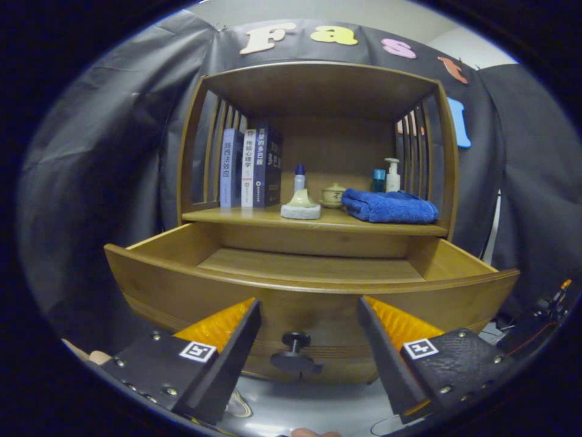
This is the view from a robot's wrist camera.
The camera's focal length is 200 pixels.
Operator: What's the range from the camera to the surface at (259, 181)?
Robot: 517 millimetres
Operator: Which is more close to camera, the surface at (366, 150) or the surface at (353, 103)?
Robot: the surface at (353, 103)
Operator: Looking at this photo, what's the depth of the surface at (198, 161)?
Robot: 665 millimetres
Operator: The surface at (332, 255) or the surface at (407, 206), farther from camera?
Robot: the surface at (332, 255)
Operator: What's the range from the camera to the surface at (331, 134)?
Robot: 621 millimetres
Operator: distance from the surface at (198, 161) to the surface at (366, 150)?
Robot: 608 millimetres
